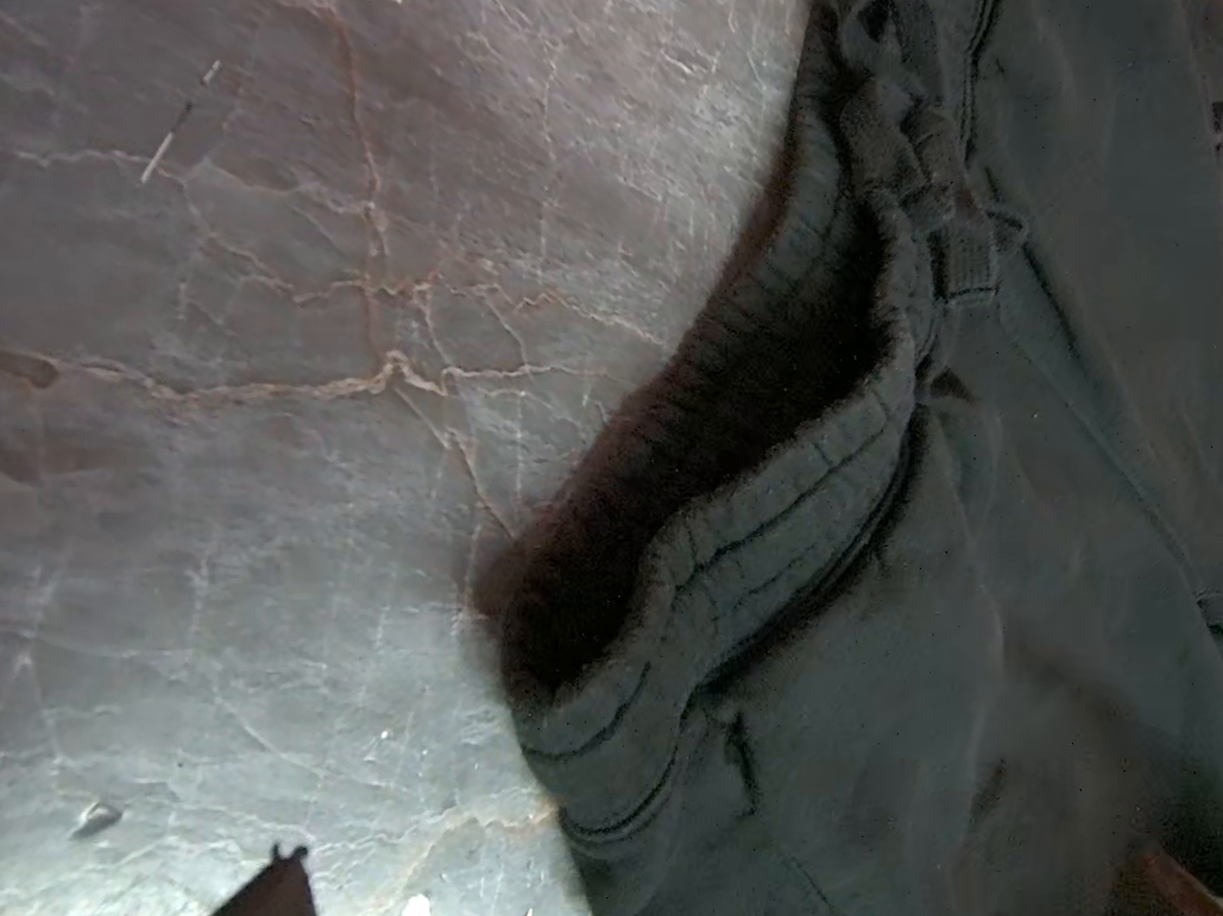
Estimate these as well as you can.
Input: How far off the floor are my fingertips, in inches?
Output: 4.0
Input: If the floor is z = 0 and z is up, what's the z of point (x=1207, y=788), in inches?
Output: 0.9
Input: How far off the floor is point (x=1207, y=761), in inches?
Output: 0.9
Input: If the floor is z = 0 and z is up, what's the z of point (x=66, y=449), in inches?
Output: 0.0
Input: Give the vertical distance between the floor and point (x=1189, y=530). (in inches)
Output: 0.7
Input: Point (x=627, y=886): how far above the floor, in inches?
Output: 0.7
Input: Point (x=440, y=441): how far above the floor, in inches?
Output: 0.0
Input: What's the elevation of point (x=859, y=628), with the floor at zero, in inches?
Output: 1.4
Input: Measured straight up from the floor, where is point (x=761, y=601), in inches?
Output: 1.1
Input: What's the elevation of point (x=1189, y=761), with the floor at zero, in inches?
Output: 0.7
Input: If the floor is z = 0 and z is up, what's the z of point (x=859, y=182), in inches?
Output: 0.8
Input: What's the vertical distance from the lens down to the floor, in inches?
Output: 6.8
